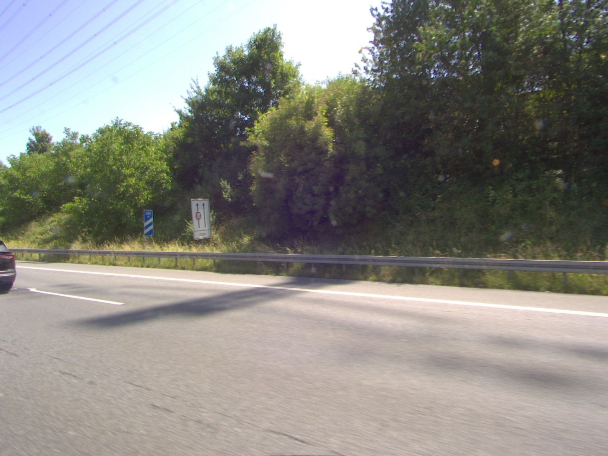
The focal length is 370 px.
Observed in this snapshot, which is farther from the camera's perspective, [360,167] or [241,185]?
[241,185]

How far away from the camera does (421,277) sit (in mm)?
11965

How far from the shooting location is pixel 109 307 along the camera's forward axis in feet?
26.1

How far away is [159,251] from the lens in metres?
19.2

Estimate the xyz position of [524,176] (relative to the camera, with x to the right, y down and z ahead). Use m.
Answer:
(9.71, -2.18, 16.54)

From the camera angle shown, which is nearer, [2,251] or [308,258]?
[2,251]

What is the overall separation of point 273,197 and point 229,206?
255 inches

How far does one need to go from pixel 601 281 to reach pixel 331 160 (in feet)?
36.4

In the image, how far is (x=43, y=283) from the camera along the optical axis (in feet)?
40.5

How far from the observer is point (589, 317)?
6.85m

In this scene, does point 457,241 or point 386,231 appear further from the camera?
point 386,231

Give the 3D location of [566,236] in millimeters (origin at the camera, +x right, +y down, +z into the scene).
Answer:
(9450, 306, 13485)

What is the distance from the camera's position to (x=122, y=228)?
28938mm

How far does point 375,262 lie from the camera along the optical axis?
42.5 feet

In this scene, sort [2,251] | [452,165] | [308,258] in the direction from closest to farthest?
[2,251] → [308,258] → [452,165]

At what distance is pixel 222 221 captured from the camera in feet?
78.5

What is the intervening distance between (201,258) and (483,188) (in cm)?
1341

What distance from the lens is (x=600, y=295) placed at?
31.0 ft

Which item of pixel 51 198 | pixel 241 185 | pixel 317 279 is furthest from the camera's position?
pixel 51 198

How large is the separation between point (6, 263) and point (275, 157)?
12.3 m

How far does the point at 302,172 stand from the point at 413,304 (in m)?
11.7

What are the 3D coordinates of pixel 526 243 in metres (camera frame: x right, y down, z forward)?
(8.22, 0.55, 13.79)

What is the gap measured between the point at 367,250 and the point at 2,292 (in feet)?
42.7
